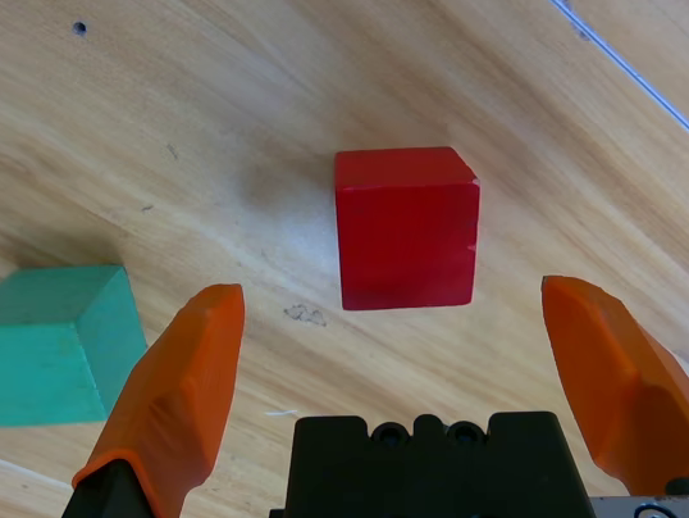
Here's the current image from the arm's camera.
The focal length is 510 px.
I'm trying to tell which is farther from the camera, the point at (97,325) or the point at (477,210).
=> The point at (97,325)
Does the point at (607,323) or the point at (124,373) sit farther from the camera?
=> The point at (124,373)
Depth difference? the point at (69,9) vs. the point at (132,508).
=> About 7.4 centimeters
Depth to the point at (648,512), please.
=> About 6.6 centimeters
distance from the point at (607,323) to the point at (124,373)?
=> About 16.0 centimeters
